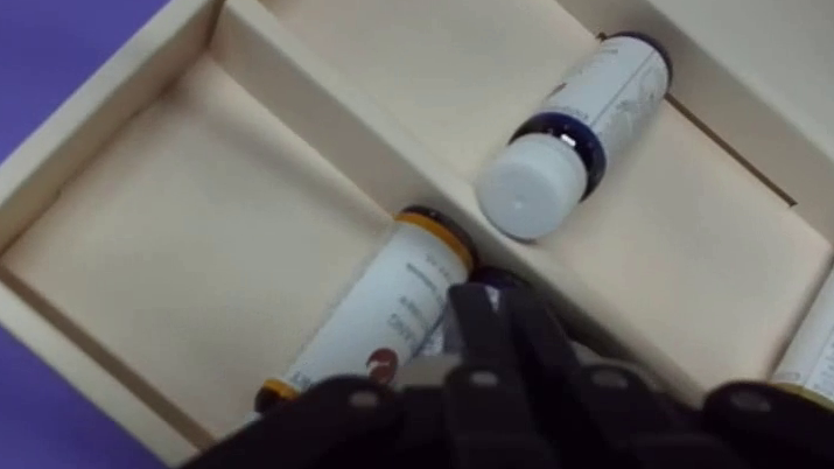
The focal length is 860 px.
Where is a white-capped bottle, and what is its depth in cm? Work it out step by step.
Pixel: (542, 175)
Edge pixels: (542, 105), (611, 166)
Apparent size = √((611 - 542)² + (166 - 105)²) = 92 px
True size ≈ 2.3 cm
Distance from the camera = focal length · true size / apparent size = 860 · 2.3 / 92 = 21.5 cm
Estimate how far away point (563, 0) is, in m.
0.26
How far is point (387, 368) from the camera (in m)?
0.20
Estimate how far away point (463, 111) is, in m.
0.24
